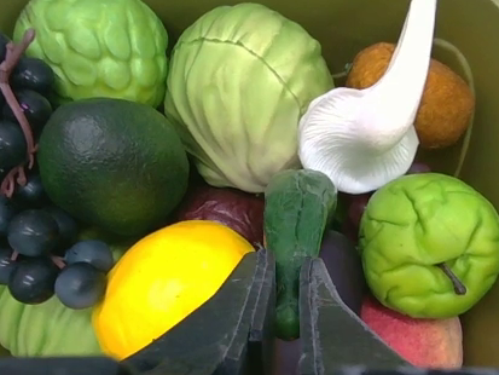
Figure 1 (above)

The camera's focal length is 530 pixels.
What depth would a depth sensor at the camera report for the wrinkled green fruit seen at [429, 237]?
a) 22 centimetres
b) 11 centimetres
a
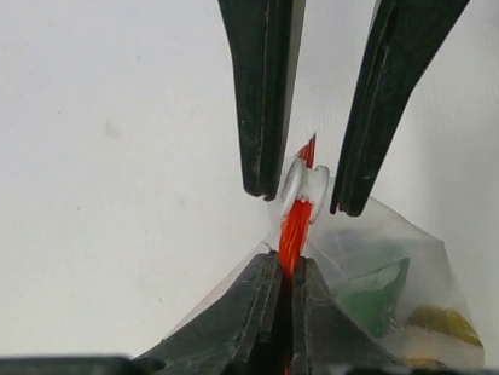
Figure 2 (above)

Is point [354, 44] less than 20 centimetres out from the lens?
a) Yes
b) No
b
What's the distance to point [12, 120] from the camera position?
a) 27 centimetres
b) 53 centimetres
b
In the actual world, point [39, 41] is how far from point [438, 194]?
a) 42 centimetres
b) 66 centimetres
a
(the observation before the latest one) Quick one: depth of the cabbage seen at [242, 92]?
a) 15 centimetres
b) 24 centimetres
b
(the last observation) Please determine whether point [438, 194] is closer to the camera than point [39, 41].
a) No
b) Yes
b
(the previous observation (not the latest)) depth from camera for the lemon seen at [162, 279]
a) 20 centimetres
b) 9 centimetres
a
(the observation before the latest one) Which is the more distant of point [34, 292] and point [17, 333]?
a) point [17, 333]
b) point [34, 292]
a
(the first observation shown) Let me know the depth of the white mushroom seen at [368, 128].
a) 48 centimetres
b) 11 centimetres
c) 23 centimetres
c
